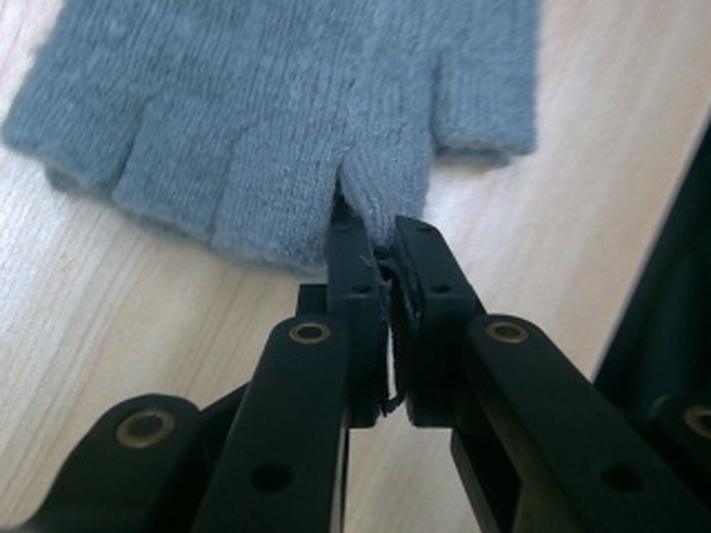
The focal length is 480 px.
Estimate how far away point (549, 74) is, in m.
0.142
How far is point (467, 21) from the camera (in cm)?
12.2
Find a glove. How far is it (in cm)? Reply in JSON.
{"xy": [287, 101], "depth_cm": 10.8}
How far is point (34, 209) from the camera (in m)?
0.120
